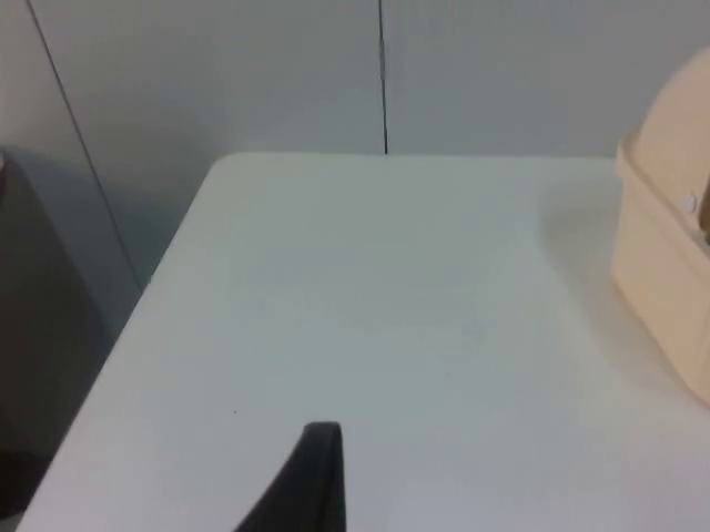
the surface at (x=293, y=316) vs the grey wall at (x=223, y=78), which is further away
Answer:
That would be the grey wall at (x=223, y=78).
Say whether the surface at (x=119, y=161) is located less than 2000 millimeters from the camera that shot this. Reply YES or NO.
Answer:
YES
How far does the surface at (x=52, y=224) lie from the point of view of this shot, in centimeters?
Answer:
It's roughly 99.2 centimeters from the lens.
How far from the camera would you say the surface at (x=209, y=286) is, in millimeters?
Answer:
The camera is 659 millimeters from the surface at (x=209, y=286).
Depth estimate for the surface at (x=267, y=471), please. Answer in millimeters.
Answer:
Estimated at 493 millimeters.
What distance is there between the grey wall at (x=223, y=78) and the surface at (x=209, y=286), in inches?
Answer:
Somewhere around 10.9 inches.
